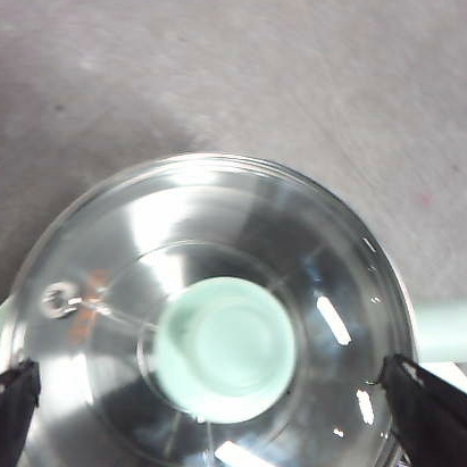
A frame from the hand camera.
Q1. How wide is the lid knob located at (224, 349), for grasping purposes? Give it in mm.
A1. 48 millimeters

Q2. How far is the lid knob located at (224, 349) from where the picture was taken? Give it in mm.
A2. 154 millimeters

